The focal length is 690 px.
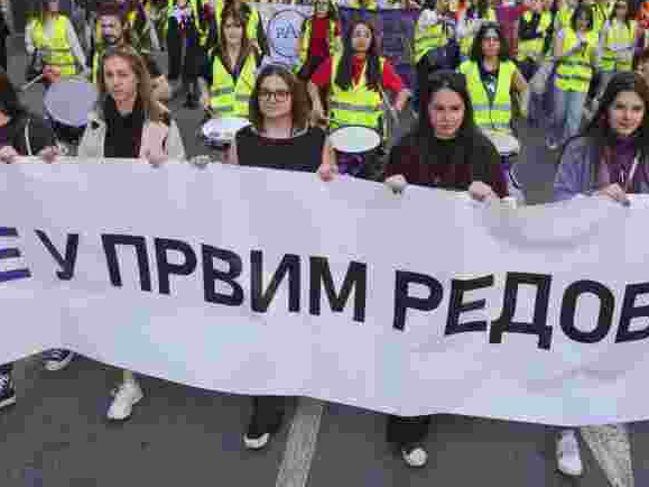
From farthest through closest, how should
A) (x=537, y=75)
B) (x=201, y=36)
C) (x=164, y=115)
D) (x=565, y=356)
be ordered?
1. (x=201, y=36)
2. (x=537, y=75)
3. (x=164, y=115)
4. (x=565, y=356)

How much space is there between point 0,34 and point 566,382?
32.7 ft

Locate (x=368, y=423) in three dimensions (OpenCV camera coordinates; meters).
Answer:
(0.23, 0.92, 3.58)

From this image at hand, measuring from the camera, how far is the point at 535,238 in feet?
9.39

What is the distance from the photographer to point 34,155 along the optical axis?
353 centimetres

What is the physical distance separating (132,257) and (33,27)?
4.86m

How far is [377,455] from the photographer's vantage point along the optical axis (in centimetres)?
335

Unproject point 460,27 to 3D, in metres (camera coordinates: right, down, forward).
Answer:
(2.03, -3.22, 10.06)

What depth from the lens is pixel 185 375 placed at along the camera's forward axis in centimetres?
344

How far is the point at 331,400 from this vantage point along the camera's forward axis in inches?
129

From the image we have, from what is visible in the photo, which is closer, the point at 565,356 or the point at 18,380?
the point at 565,356

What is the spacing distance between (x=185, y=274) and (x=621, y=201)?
6.40 ft

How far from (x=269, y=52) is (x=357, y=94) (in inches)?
176

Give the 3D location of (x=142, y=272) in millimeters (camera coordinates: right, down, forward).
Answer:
(-859, 132, 3315)

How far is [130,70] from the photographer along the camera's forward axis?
11.9 ft

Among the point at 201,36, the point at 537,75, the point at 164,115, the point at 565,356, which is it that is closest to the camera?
the point at 565,356

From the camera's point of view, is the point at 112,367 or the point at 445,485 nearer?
the point at 445,485

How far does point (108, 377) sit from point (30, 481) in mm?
821

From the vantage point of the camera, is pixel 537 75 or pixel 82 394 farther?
pixel 537 75

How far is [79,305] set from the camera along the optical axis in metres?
3.47

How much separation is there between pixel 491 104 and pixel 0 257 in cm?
335

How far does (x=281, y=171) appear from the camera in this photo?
299cm

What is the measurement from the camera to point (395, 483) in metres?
3.18
